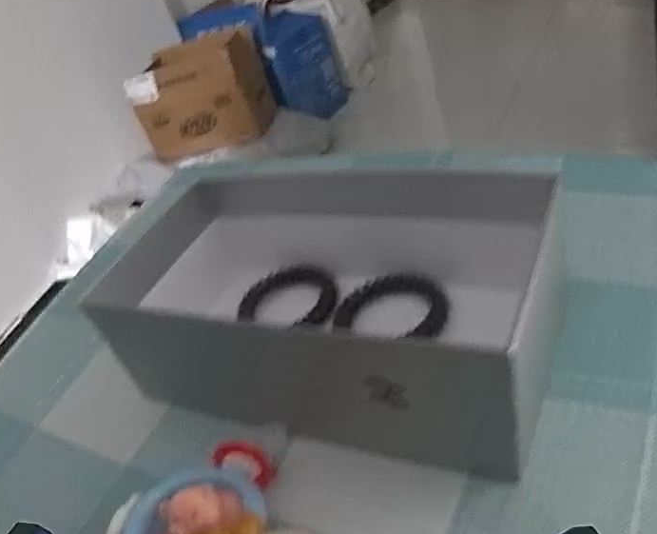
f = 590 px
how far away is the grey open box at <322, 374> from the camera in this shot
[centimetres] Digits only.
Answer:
19.0
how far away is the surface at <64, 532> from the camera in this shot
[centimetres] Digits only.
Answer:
21.5
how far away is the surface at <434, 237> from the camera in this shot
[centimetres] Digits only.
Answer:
25.7
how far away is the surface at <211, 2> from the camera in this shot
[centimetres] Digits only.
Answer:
153.8
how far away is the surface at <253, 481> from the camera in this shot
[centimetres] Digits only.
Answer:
20.2
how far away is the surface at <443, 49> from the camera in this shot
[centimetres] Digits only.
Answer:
180.3
